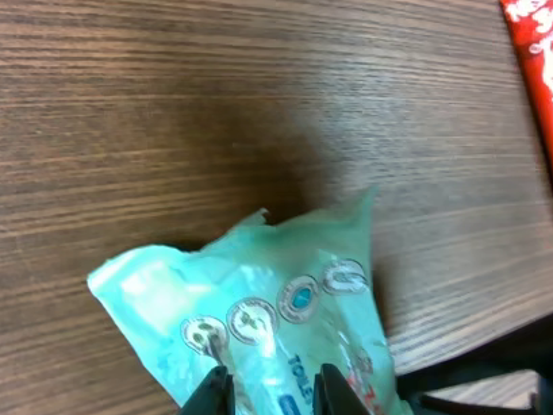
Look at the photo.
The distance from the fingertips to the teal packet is 3cm.
